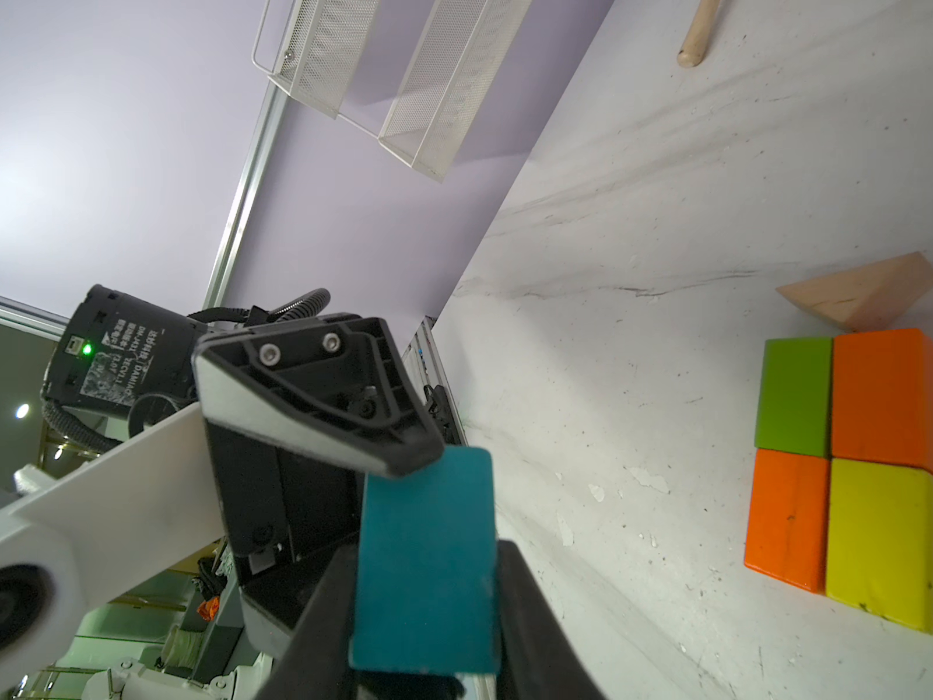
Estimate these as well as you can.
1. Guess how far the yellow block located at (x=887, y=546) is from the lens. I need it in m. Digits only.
0.168
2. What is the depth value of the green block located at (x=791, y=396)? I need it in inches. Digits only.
8.4
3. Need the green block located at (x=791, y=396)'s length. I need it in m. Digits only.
0.060
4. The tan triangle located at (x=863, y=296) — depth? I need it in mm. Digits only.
201
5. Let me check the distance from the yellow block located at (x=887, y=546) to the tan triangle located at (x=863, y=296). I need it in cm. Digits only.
11.2
